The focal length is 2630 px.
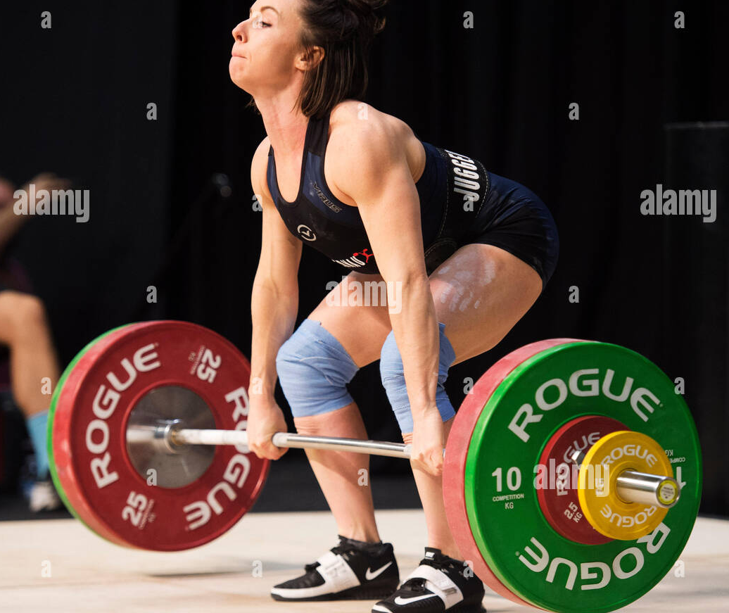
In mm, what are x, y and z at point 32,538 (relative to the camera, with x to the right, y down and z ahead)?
(-864, 604, 6831)

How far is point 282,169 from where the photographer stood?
15.2ft

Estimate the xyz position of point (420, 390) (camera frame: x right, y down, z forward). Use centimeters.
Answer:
(9, 13, 416)

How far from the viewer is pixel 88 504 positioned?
5.25 meters

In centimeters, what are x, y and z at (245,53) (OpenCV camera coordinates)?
(-21, -44, 459)

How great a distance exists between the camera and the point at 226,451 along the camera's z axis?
5.66 m

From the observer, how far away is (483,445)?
3768 mm

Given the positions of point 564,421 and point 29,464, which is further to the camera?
point 29,464

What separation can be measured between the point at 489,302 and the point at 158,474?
121 cm

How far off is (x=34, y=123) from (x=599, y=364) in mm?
5343

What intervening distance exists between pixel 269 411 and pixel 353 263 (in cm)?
32

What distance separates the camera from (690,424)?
4073 millimetres

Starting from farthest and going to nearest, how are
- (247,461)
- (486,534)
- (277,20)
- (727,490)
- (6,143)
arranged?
(6,143)
(727,490)
(247,461)
(277,20)
(486,534)

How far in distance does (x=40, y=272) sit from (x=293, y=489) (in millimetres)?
1177

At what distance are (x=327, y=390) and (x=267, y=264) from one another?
0.28 meters

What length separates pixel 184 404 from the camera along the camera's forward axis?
5.64m

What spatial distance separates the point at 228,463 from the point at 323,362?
86cm

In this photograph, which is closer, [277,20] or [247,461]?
[277,20]

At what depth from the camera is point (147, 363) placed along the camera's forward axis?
18.2 ft

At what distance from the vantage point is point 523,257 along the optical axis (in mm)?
4642

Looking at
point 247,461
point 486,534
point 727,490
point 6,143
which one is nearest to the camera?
point 486,534

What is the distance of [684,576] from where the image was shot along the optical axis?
550 centimetres
